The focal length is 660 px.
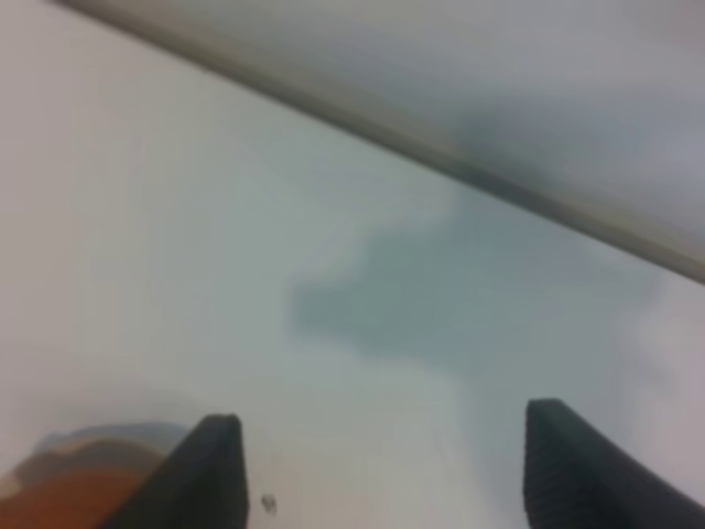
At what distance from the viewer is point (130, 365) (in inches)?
12.60

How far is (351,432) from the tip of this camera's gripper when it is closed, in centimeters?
21.5

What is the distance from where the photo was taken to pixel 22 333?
31.6 cm

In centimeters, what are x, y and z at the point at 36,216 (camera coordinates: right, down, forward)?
(-15.5, -2.6, 33.2)

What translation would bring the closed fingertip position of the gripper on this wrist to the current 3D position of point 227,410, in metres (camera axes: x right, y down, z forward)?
(-0.063, 0.038, 0.202)

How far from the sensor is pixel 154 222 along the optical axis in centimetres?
34.2

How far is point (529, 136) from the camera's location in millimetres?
393

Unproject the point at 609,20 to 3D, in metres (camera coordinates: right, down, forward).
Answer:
(0.117, -0.111, 0.300)

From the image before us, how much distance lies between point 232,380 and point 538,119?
0.720 ft

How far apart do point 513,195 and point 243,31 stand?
8.07 inches

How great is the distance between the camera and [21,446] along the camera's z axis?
0.988 ft

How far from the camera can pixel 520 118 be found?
379 mm

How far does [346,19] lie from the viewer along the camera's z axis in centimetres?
34.9

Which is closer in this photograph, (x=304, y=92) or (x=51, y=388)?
(x=51, y=388)

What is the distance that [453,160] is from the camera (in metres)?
0.444

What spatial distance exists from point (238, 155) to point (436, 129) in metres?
0.133

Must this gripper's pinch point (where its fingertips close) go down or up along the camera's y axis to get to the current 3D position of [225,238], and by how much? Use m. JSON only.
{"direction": "up", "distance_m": 0.046}

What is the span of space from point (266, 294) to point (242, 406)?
2.24 inches

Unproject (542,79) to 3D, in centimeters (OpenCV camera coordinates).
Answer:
(9.9, -9.7, 34.2)

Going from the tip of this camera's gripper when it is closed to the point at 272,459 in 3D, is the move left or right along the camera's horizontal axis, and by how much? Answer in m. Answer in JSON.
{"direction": "left", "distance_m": 0.041}

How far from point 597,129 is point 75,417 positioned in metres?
0.306

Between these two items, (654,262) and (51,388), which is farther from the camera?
(654,262)

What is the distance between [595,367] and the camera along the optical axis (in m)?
0.364
